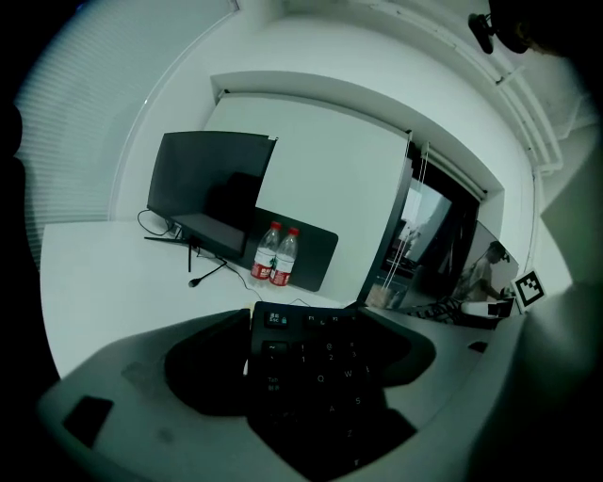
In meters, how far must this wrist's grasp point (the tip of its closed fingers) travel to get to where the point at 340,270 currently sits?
0.623

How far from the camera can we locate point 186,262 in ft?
1.324

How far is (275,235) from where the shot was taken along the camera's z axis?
0.433m

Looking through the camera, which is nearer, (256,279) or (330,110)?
(256,279)

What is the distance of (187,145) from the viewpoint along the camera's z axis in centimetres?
36.9

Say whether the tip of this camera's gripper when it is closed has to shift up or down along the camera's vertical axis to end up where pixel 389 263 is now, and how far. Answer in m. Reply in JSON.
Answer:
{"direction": "down", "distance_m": 0.087}

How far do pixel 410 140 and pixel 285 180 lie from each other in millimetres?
763

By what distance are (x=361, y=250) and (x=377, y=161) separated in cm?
47.5

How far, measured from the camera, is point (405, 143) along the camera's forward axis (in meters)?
0.611

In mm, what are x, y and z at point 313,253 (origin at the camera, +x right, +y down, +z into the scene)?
(34, 45, 493)

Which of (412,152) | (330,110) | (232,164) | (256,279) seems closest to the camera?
(232,164)

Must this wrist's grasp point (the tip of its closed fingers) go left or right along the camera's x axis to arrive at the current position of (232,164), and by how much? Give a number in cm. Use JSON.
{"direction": "left", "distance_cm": 21.2}

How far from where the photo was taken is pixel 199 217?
400 mm

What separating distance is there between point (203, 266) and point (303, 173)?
591 millimetres

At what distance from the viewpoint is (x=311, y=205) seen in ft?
2.202

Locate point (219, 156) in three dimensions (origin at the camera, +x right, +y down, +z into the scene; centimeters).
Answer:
(-25.5, -25.5, 35.6)

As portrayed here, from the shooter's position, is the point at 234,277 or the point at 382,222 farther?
the point at 382,222

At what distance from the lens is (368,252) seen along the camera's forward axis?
2.247ft

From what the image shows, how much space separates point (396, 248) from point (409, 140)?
66.8 centimetres

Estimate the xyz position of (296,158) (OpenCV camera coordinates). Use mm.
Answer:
(-36, -411, 651)

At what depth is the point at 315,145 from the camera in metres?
0.640

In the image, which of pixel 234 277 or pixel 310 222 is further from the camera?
pixel 310 222

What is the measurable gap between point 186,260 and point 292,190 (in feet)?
1.768

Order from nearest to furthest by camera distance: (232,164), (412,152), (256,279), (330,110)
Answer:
(232,164), (256,279), (330,110), (412,152)

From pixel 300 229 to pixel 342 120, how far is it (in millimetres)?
659

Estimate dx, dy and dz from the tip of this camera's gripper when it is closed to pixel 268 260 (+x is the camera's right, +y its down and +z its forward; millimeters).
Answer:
(-118, 7, 319)

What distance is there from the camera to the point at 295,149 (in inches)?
25.43
